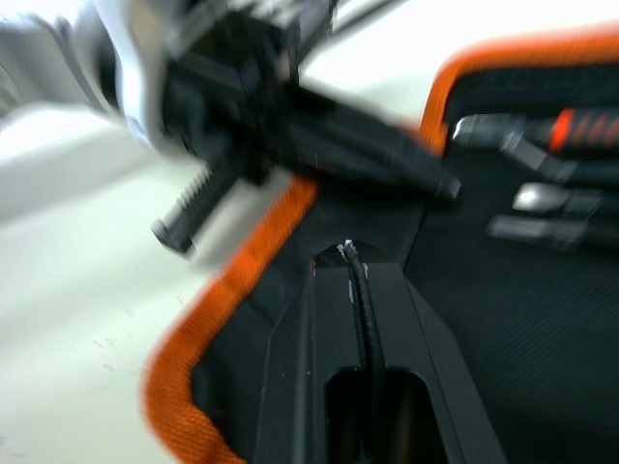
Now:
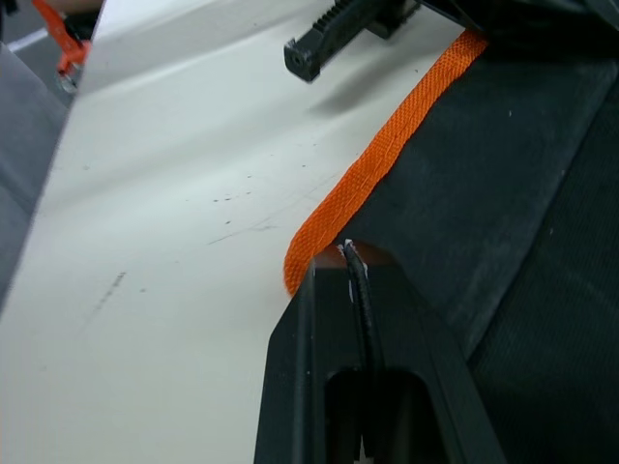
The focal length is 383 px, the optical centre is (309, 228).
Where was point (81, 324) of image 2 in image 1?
out of view
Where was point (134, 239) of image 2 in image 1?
[43, 395]
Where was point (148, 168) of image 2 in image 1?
[59, 316]
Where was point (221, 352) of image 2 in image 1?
out of view
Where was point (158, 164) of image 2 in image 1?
[69, 311]
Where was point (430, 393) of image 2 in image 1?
on the gripper
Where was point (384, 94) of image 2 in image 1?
hidden
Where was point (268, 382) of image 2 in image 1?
on the gripper
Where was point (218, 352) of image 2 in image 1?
out of view
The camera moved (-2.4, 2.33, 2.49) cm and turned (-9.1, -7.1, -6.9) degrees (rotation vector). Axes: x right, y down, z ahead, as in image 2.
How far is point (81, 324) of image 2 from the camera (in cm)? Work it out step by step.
Match in image 1: out of view, so can't triangulate
Estimated depth ≈ 11.9 cm
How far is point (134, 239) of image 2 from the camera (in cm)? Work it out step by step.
Match in image 1: (43, 395)
Lens distortion: small
With the camera's turn undone = (43, 395) rotated by (9.1, 7.1, 6.9) degrees = (106, 292)
Parallax in y = 292 − 239 = 53 px
Pixels from centre = 292 − 228 = 64 px
Depth = (focal length × move down − pixels from centre × move ahead) / parallax = (383 × 2.33 − 64 × 2.49) / 53 = (892.39 − 159.36) / 53 = 733.03 / 53 = 13.8 cm
